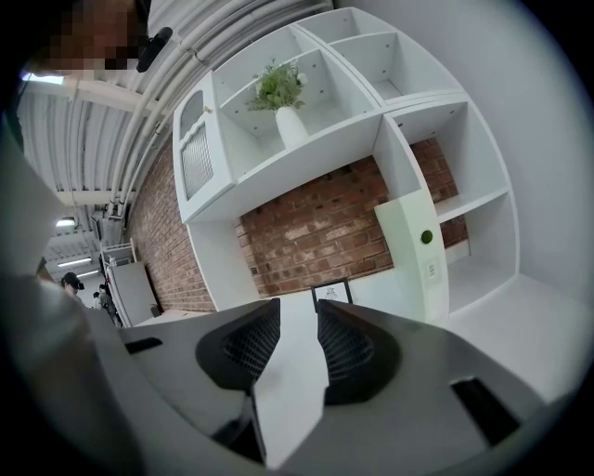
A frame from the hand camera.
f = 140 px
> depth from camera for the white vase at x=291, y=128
34.7 centimetres.
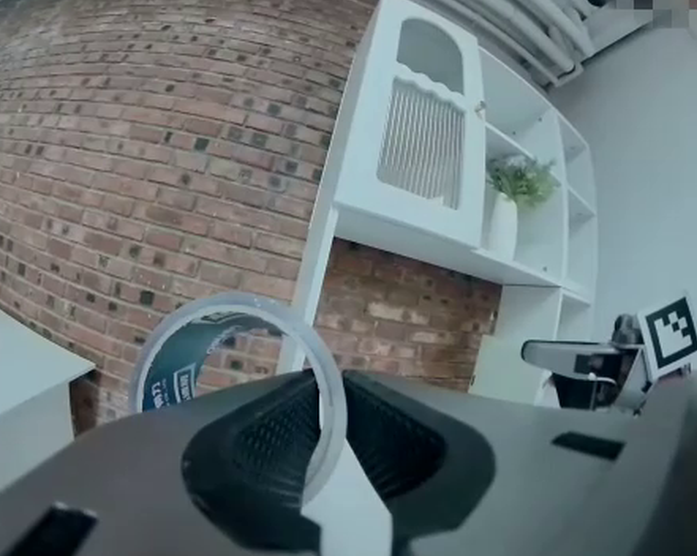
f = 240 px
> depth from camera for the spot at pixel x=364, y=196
37.5 centimetres.
